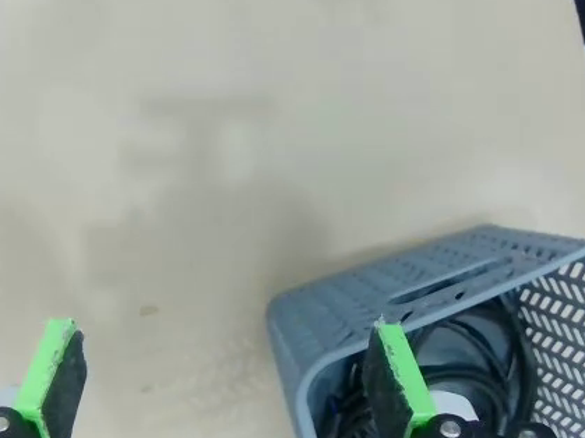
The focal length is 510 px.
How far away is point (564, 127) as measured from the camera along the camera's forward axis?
0.390m

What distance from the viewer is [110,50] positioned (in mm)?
297

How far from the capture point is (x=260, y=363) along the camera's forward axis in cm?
35.3

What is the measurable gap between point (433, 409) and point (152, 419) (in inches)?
11.69

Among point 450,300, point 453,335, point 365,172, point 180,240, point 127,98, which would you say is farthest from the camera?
point 453,335

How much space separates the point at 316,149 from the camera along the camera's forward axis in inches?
13.35

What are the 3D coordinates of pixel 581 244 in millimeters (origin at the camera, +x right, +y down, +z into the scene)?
(172, 17, 269)

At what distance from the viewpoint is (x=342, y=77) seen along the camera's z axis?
1.102ft

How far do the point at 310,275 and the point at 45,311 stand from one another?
18.5cm

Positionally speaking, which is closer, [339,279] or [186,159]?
[186,159]

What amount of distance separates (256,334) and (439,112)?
20.7 cm

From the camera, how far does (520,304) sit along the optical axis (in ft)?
1.276

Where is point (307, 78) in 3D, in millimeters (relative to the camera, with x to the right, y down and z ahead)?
(11, -94, 330)

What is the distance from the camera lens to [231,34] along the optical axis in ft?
1.028

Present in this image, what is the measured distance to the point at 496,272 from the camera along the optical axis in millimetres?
269

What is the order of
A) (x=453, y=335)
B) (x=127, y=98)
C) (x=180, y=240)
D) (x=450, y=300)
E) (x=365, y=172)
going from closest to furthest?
(x=450, y=300)
(x=127, y=98)
(x=180, y=240)
(x=365, y=172)
(x=453, y=335)

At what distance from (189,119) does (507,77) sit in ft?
0.813

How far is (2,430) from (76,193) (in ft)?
0.812

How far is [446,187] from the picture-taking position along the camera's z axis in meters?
0.368

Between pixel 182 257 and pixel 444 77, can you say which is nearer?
pixel 182 257

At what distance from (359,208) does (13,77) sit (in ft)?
0.823

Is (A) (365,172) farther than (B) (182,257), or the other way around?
(A) (365,172)

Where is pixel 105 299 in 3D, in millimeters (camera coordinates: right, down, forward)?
(-124, 54, 320)
